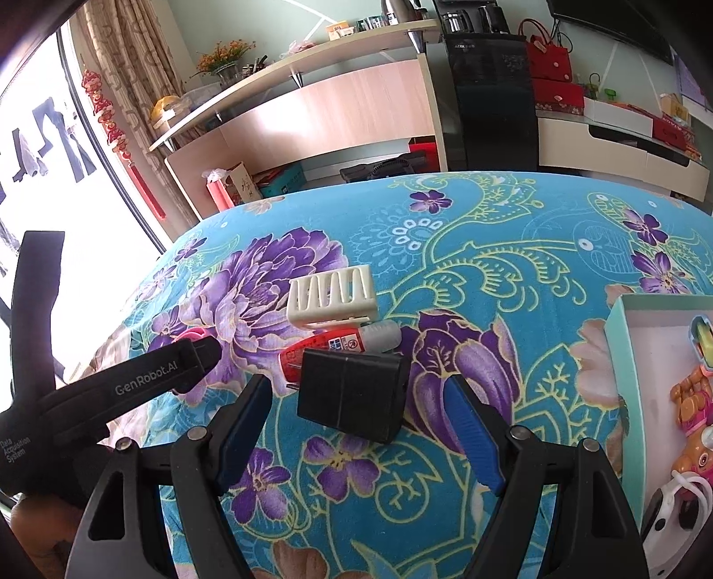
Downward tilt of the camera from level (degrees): 43 deg
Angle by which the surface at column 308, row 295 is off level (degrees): 7 deg
